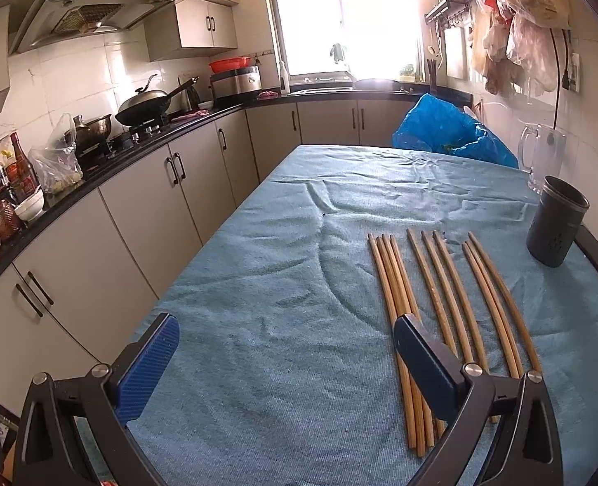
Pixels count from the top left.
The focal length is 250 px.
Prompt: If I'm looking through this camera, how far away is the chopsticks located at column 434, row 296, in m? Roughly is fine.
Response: The chopsticks located at column 434, row 296 is at a depth of 0.22 meters.

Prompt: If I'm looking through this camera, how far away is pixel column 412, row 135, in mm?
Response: The camera is separated from pixel column 412, row 135 by 707 millimeters.

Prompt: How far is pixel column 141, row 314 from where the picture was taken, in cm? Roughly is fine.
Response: Relative to the camera, pixel column 141, row 314 sits at a depth of 86 centimeters.

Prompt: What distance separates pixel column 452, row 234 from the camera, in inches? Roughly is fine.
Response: The distance between the lens and pixel column 452, row 234 is 11 inches.

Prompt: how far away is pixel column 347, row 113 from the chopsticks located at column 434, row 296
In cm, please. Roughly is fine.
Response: Pixel column 347, row 113 lies at a distance from the chopsticks located at column 434, row 296 of about 140 centimeters.

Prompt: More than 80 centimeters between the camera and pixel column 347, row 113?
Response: yes

